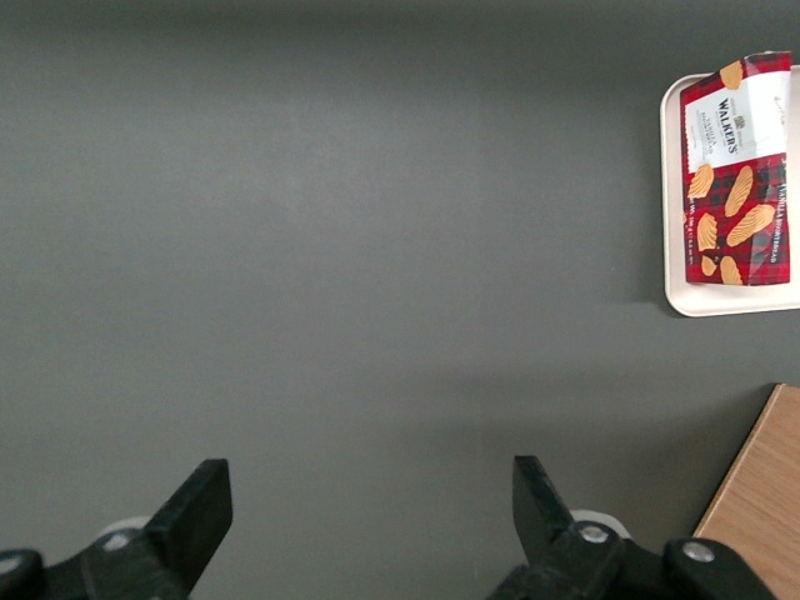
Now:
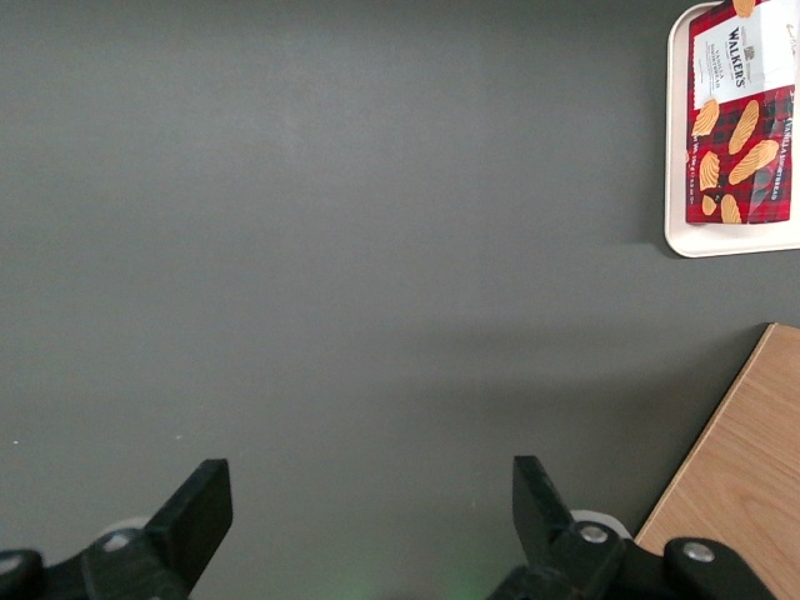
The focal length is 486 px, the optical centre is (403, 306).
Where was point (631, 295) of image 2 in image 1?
[634, 354]
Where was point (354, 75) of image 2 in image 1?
[356, 138]
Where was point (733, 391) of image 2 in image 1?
[743, 455]
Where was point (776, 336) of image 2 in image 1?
[785, 398]
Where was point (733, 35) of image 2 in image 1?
[722, 105]
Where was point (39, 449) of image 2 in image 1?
[22, 510]
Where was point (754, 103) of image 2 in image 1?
[747, 168]
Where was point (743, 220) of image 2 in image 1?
[743, 282]
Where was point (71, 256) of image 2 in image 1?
[70, 312]
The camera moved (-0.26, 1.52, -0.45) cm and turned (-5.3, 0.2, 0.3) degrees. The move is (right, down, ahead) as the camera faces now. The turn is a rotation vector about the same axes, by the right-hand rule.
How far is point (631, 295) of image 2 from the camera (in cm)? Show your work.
In image 1: (634, 354)
Lens distortion: small
Corrected for the turn = (634, 354) rotated by (5.3, -0.2, -0.3) degrees = (631, 308)
Shift in y = 308 - 295 = 13 px
Pixels from centre = 308 - 306 = 2 px
Depth = (focal length × move down - pixels from centre × move ahead) / shift = (486 × 1.52 - 2 × (-0.45)) / 13 = (738.72 - (-0.9)) / 13 = 739.62 / 13 = 56.9 cm
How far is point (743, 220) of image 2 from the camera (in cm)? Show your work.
In image 1: (743, 282)
Lens distortion: small
Corrected for the turn = (743, 282) rotated by (5.3, -0.2, -0.3) degrees = (743, 235)
Shift in y = 235 - 220 = 15 px
Pixels from centre = 235 - 306 = -71 px
Depth = (focal length × move down - pixels from centre × move ahead) / shift = (486 × 1.52 - (-71) × (-0.45)) / 15 = (738.72 - 31.95) / 15 = 706.77 / 15 = 47.1 cm
